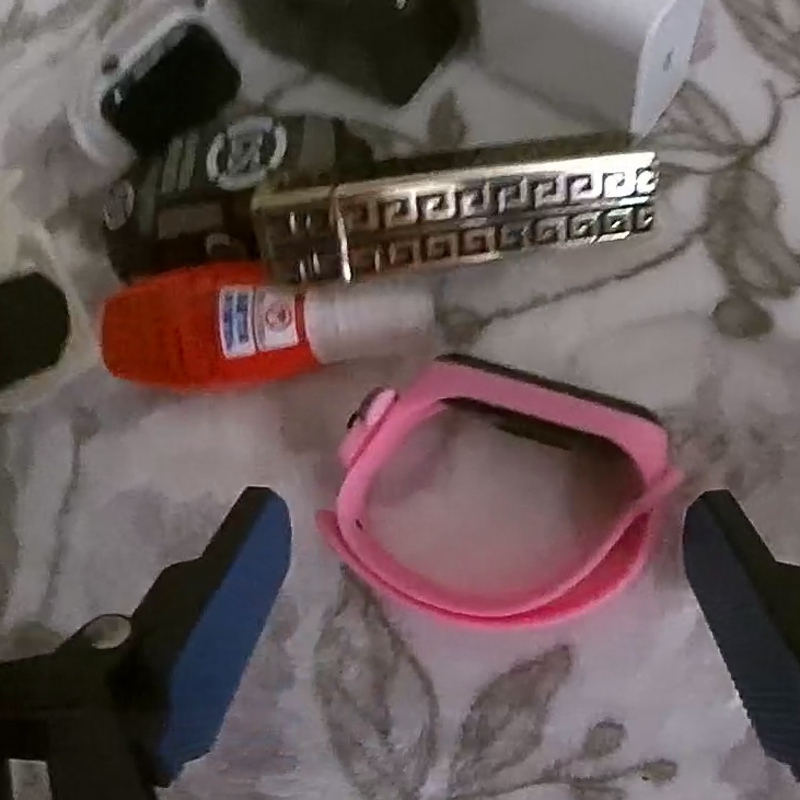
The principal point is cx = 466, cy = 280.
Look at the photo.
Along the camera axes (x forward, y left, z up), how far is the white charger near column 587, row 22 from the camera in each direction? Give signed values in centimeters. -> 12.2, -2.1, 5.8
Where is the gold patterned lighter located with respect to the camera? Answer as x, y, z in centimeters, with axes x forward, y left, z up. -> 12.6, 0.1, 2.1
